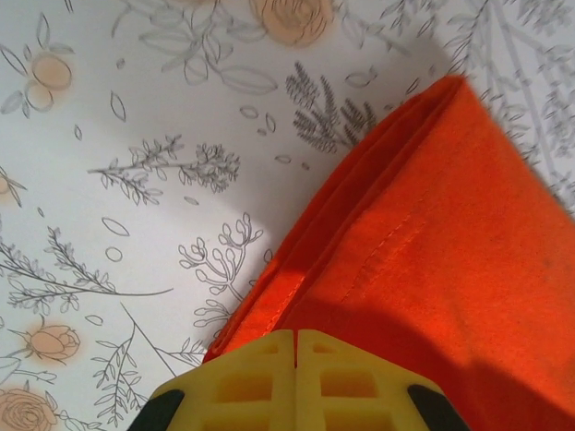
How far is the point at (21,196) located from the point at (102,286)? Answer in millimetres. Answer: 45 millimetres
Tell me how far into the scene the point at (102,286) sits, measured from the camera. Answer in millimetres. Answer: 145 millimetres
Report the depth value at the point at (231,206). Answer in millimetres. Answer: 141 millimetres
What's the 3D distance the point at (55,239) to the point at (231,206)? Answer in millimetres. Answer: 69 millimetres
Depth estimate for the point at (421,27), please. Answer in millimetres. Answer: 131 millimetres
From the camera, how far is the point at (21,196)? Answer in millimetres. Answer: 134 millimetres
